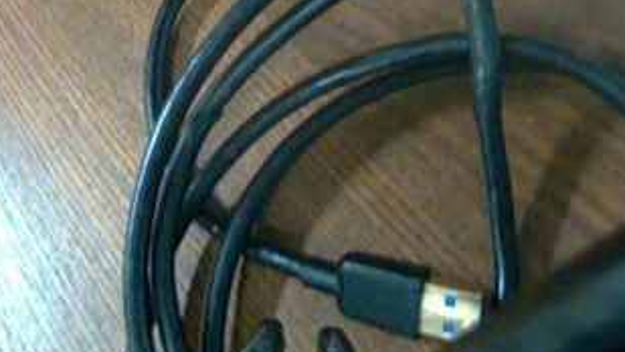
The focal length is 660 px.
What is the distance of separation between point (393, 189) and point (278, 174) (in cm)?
2.9

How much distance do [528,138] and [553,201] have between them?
1.7 centimetres

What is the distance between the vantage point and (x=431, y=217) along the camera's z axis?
159 millimetres

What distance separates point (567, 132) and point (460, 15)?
4.4 centimetres

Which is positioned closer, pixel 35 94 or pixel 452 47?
pixel 452 47

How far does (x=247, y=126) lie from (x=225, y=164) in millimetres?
11

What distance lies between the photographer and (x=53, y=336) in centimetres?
16.9

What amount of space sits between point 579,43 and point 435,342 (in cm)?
8.4

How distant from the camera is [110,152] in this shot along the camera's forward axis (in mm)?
186

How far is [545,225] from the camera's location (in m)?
0.152

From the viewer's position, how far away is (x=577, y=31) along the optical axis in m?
0.168

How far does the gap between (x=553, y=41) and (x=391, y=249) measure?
0.069 m

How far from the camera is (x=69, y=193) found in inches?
7.26

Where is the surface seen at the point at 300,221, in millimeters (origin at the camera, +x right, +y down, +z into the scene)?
(-3, 11, 166)

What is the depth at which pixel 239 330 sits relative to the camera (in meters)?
0.160

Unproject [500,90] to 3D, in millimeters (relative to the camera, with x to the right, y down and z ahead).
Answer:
(45, -21, 155)

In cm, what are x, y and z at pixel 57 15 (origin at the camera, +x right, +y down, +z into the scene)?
(-8.4, -5.3, 21.1)

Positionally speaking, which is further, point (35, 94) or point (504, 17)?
point (35, 94)

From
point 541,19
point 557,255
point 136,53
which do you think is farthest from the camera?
point 136,53

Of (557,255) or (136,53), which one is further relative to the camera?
(136,53)

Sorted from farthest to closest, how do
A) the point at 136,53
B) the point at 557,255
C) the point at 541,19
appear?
the point at 136,53 → the point at 541,19 → the point at 557,255

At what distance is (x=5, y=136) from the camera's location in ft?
0.646

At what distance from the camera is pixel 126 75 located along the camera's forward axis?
0.195 metres
